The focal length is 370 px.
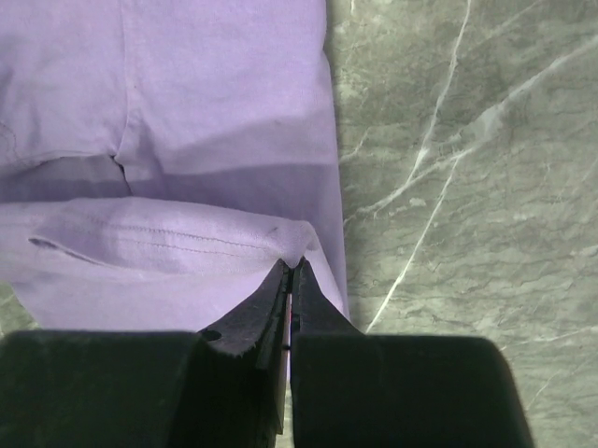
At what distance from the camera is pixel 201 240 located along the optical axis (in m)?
0.160

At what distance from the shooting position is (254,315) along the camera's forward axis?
8.8 centimetres

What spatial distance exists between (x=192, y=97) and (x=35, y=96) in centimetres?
8.6

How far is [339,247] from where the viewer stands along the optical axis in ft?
0.725

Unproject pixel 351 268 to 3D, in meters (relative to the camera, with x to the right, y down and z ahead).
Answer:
(0.029, 0.030, 0.237)

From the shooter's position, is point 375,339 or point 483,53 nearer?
point 375,339

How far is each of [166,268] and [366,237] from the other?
11.5 centimetres

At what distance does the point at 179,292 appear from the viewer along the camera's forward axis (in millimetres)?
225

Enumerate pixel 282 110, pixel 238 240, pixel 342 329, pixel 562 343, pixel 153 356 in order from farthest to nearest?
pixel 562 343 > pixel 282 110 > pixel 238 240 > pixel 342 329 > pixel 153 356

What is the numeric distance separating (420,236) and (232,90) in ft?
0.441

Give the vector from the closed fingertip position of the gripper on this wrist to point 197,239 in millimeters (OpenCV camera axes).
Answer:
(-42, -11, 11)

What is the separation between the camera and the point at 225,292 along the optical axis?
0.719 feet

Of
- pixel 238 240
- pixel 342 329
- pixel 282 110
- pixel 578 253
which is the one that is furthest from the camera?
pixel 578 253

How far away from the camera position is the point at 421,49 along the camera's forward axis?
170 mm

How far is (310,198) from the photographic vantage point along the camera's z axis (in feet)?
0.668

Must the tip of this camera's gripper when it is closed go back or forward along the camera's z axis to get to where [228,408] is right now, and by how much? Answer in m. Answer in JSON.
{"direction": "back", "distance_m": 0.101}

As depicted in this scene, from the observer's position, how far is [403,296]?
24.4 cm

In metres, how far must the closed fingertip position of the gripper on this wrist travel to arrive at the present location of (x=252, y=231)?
0.023

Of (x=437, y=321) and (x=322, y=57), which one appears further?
(x=437, y=321)

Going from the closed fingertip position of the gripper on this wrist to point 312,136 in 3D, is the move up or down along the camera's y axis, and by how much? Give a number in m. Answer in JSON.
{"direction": "up", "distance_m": 0.062}

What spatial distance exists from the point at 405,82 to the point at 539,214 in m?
0.107

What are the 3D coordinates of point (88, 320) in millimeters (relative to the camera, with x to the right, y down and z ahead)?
(-159, 72, 265)

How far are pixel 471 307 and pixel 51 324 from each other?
0.988 ft

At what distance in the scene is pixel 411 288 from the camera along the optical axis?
0.788 ft

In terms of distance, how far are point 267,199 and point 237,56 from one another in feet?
0.242

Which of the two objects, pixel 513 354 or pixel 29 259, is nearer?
pixel 29 259

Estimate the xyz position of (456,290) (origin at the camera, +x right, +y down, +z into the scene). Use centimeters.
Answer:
(9.7, 4.4, 23.7)
